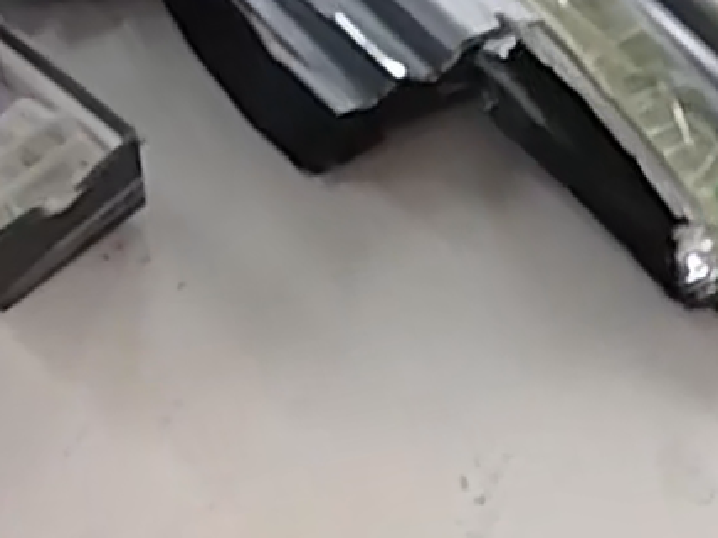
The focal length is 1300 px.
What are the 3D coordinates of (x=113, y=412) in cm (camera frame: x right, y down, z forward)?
(-11.7, 6.9, 61.5)

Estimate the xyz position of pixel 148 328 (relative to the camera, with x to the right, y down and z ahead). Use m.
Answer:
(-0.106, 0.030, 0.651)

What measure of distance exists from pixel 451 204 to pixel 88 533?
0.261 m

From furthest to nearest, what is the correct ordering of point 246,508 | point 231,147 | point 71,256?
point 231,147
point 71,256
point 246,508

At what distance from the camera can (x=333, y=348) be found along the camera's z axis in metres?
0.650

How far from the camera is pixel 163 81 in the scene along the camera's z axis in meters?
0.767

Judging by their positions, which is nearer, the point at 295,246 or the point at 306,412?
the point at 306,412

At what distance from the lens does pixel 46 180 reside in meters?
0.661

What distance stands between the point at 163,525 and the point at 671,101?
0.348 m

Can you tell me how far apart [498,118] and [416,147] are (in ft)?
0.153

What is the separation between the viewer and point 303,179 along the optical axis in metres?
0.711

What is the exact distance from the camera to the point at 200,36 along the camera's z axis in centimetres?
77.4

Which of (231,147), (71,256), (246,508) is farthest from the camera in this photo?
(231,147)

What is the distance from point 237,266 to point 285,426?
0.102m

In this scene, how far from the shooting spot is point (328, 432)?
0.619 meters

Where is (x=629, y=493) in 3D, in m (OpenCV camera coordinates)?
(0.122, 0.102, 0.598)

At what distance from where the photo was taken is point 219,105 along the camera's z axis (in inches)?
29.31

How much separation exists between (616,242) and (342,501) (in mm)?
194

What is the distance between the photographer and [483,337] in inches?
25.52

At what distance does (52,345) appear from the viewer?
0.635 metres

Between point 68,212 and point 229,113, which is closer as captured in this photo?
point 68,212

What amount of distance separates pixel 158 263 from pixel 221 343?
0.059 m

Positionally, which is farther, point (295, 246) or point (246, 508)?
point (295, 246)
